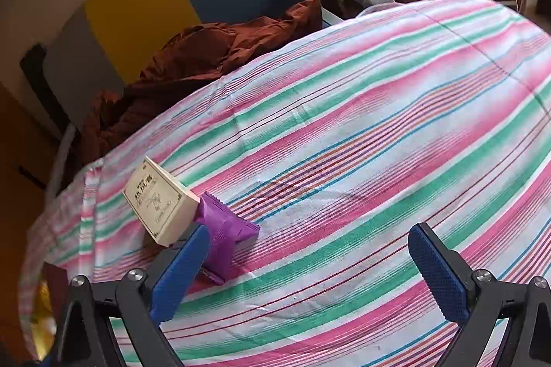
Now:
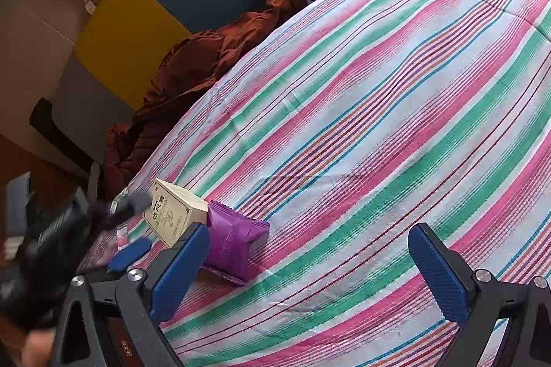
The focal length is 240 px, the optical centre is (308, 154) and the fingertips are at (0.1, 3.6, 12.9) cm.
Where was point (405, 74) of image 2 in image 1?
[414, 114]
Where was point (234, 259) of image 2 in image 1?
[218, 256]
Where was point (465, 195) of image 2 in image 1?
[452, 228]
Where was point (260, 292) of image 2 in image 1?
[239, 294]
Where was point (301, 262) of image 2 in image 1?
[288, 269]
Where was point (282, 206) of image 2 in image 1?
[276, 211]
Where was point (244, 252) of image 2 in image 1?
[230, 251]
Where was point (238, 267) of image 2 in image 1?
[221, 265]
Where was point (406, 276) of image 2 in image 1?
[392, 294]
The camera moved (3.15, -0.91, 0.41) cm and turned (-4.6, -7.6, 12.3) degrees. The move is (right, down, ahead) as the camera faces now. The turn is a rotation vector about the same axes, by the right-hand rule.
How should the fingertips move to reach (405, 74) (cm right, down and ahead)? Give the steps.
Same point in image 1: (414, 114)
Lens distortion: large, but it has little effect on this depth
With the camera's turn undone = (414, 114) rotated by (4.6, 7.6, -12.3) degrees = (443, 63)
Parallax in x = 443 - 405 = 38 px
Pixels from centre = 443 - 308 = 135 px
Depth = (focal length * move right - pixels from centre * move ahead) / parallax = (240 * 3.15 - 135 * 0.41) / 38 = (756 - 55.35) / 38 = 700.65 / 38 = 18.4 cm
Right of the camera ≈ 8.3 cm
Down from the camera ≈ -6.8 cm
Offset = (right, down, depth) - fingertips = (8.3, -6.8, 18.4) - (0.1, 3.6, 12.9) = (8.2, -10.4, 5.5) cm
If I closed now, would that point be between the fingertips? no
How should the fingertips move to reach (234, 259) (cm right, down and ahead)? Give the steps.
Same point in image 1: (218, 256)
Lens distortion: large, but it has little effect on this depth
With the camera's turn undone = (218, 256) rotated by (4.6, 7.6, -12.3) degrees = (275, 243)
Parallax in x = 275 - 234 = 41 px
Pixels from centre = 275 - 308 = -33 px
Depth = (focal length * move right - pixels from centre * move ahead) / parallax = (240 * 3.15 - (-33) * 0.41) / 41 = (756 - (-13.53)) / 41 = 769.53 / 41 = 18.8 cm
Right of the camera ≈ -6.5 cm
Down from the camera ≈ 9.2 cm
Offset = (right, down, depth) - fingertips = (-6.5, 9.2, 18.8) - (0.1, 3.6, 12.9) = (-6.6, 5.6, 5.9) cm
If I closed now, would that point be between the fingertips? no
